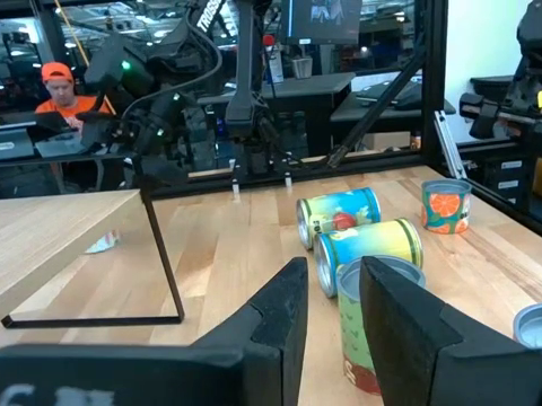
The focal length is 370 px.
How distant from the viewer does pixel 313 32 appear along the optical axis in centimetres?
106.5

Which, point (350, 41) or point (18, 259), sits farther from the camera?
point (350, 41)

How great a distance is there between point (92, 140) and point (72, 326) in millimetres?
251

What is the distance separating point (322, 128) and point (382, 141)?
7.86 inches

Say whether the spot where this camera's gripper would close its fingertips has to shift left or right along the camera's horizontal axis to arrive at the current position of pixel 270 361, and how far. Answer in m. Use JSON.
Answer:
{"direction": "left", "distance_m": 0.018}

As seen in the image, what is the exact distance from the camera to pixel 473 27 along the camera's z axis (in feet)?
8.889

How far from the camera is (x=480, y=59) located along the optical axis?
278.1cm

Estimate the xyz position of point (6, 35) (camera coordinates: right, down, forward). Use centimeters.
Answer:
(-222.0, -141.1, 323.4)

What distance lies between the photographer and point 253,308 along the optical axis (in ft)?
0.236

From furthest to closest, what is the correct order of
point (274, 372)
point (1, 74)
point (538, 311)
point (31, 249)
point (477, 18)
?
point (1, 74) > point (477, 18) > point (31, 249) > point (538, 311) > point (274, 372)

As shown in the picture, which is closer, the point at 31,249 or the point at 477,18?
the point at 31,249

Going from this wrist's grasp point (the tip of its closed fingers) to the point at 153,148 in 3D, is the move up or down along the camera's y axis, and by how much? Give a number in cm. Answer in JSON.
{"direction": "up", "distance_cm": 9.7}

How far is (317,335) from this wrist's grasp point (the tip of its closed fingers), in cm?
25.1

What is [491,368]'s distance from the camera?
1.67 inches

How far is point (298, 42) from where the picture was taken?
1.018 metres

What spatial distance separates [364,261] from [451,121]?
861 millimetres

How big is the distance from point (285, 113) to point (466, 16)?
2.461 metres

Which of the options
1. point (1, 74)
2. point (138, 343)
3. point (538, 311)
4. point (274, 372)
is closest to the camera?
point (274, 372)

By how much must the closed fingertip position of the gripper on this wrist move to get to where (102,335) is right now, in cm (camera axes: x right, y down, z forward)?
(-18.9, 11.5, 27.3)

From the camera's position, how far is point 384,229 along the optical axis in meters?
0.378

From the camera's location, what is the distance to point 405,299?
0.244 feet

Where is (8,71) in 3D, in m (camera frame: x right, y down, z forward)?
(-2.243, -1.128, 3.289)

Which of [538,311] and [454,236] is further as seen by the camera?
[454,236]

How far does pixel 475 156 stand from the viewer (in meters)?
0.737

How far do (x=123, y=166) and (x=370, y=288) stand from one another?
532 millimetres

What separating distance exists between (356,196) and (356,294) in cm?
23.8

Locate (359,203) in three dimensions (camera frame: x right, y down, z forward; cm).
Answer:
(11.5, 0.1, 46.7)
